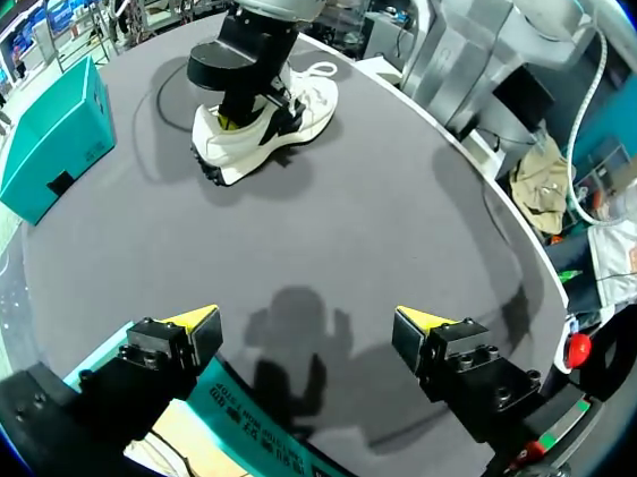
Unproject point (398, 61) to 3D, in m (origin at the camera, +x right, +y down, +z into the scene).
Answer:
(0.423, -0.923, 0.958)

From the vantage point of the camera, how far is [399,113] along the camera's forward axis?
0.471 m

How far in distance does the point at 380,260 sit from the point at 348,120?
28.1 centimetres

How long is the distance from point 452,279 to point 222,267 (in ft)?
1.162

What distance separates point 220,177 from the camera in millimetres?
331

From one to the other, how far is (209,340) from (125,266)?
31.2cm

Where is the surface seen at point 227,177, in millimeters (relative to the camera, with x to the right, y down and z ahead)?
(-137, -90, 333)

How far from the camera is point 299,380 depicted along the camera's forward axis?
270 mm

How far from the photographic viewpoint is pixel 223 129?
287mm

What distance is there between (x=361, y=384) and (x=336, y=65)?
0.691 m

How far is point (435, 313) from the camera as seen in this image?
326mm

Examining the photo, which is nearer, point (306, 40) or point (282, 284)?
point (282, 284)

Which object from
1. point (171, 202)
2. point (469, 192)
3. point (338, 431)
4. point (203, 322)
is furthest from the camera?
point (469, 192)

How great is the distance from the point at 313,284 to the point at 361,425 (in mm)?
218

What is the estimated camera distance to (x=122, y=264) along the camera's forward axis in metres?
0.275

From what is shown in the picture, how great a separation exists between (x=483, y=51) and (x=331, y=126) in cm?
58.5

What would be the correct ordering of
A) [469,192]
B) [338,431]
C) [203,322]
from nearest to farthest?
[203,322]
[338,431]
[469,192]

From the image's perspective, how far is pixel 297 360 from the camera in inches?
10.96

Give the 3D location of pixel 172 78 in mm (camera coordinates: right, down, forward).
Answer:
(-373, -398, 423)

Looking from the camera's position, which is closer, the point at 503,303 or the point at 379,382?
the point at 379,382

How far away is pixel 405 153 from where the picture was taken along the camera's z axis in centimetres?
42.5

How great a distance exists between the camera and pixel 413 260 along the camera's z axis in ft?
1.148
